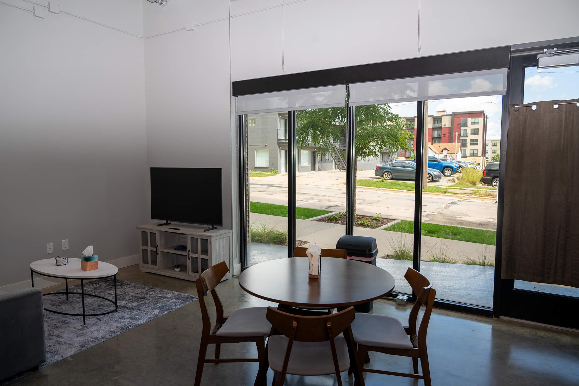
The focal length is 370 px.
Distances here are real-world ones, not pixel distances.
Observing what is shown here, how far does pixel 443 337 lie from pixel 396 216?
4.62 ft

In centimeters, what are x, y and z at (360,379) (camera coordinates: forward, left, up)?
(227, -44, -115)

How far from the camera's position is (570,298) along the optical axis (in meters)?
3.39

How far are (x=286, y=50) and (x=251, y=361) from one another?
3.57m

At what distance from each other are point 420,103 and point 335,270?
219cm

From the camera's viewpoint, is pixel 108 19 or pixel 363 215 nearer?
pixel 363 215

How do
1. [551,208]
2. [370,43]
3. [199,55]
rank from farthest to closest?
[199,55] → [370,43] → [551,208]

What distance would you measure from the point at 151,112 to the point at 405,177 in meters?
4.02

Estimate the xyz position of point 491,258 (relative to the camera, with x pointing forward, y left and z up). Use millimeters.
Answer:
(3830, -2098, -677)

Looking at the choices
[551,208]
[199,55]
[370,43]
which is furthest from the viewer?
[199,55]

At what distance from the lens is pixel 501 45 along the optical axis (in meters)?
3.46

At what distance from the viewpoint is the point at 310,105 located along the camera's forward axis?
445 centimetres

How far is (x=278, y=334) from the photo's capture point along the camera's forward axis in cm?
256

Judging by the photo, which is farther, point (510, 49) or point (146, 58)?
point (146, 58)

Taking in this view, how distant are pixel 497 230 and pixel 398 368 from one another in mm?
1775

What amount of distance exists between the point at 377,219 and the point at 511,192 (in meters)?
1.39

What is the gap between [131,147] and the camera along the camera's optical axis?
5668 mm

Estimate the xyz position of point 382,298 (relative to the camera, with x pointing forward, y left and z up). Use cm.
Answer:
(425, -108, -122)

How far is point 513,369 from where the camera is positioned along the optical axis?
2801 mm

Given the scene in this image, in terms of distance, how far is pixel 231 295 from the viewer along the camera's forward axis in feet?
14.3

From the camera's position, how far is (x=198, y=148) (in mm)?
5367

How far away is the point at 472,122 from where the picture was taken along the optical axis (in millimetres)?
3791

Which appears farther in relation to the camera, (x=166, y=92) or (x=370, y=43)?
(x=166, y=92)
